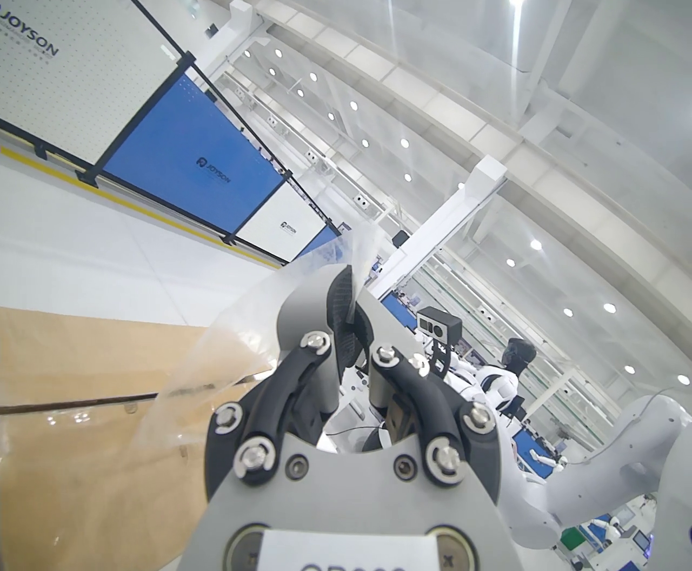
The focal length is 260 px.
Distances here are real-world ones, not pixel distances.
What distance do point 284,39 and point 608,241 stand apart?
12411mm

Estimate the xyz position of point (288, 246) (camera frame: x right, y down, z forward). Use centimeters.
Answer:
(-99.0, -58.9, 394.6)

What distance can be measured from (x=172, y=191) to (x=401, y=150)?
27.640 ft

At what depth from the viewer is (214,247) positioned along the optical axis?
267.9 centimetres

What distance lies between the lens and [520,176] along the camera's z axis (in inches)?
267.68

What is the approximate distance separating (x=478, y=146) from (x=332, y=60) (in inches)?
237.80

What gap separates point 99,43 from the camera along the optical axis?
1.272 m

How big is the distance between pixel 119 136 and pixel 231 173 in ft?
3.003

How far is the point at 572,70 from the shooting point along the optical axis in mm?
5306

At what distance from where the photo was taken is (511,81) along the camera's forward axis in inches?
254.40

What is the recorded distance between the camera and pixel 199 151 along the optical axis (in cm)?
213.2

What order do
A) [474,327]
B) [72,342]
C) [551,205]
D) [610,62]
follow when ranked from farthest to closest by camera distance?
[474,327], [551,205], [610,62], [72,342]

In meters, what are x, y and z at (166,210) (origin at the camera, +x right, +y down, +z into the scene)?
(-1.731, -0.692, 2.323)

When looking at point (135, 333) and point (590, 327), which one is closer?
point (135, 333)

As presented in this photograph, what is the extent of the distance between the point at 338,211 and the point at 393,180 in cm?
232.0

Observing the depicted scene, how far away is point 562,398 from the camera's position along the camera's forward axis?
27.623 ft

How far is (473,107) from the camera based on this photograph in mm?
7178

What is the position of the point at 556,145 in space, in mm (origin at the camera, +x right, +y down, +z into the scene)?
(5611, -3869, 6804)

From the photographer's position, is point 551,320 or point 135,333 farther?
point 551,320

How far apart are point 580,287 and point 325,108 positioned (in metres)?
10.580

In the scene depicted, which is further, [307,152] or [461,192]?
[307,152]

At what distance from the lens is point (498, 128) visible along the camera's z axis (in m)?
7.075

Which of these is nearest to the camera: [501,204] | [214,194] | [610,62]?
[214,194]
